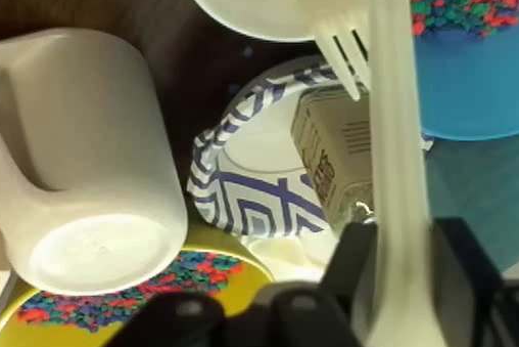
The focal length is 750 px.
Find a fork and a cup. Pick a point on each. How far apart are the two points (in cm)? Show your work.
Fork: at (332, 10), depth ≈ 23.2 cm
Cup: at (46, 92), depth ≈ 33.6 cm
Gap in the image plane ≈ 12.0 cm
Depth gap = 33.6 - 23.2 = 10.4 cm
Distance = sqrt(gap in the image plane^2 + depth gap^2) = sqrt(12.0^2 + 10.4^2) = 15.9 cm
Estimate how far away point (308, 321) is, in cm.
11.9
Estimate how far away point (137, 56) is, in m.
0.385
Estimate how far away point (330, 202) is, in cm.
41.5
